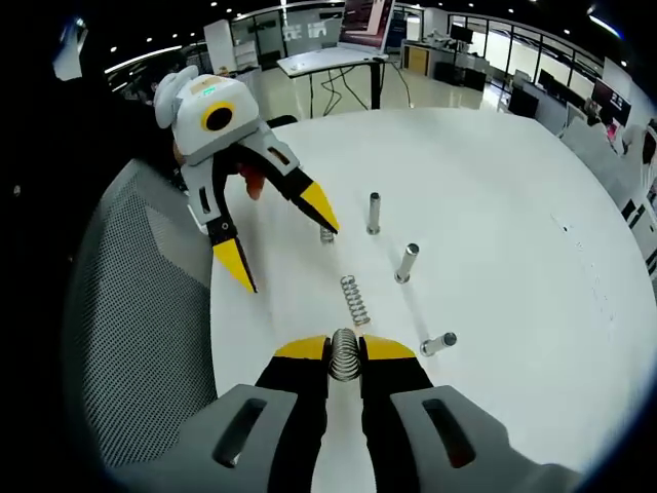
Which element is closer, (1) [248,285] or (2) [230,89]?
(2) [230,89]

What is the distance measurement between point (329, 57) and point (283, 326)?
639 mm

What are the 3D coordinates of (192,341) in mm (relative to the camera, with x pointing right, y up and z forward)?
(-180, -121, 209)

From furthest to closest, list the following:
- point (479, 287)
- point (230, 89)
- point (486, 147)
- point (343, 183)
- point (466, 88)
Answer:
point (466, 88)
point (486, 147)
point (343, 183)
point (479, 287)
point (230, 89)

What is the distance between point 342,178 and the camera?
1.112ft

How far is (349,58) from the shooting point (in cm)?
40.5

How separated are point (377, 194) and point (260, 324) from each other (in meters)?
0.189

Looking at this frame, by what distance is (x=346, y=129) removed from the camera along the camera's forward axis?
43.9 cm

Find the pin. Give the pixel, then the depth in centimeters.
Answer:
[438,343], 14.6 centimeters

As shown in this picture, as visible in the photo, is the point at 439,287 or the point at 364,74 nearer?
the point at 439,287

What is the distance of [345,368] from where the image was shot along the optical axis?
93mm

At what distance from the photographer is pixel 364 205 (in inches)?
11.80

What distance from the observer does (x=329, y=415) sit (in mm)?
156

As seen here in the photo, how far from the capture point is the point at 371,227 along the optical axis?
262 millimetres

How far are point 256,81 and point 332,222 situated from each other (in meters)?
2.223

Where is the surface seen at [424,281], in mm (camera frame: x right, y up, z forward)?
(97, -41, 226)

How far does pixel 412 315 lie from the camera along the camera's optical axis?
0.206 m

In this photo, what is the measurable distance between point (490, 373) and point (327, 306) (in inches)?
7.64
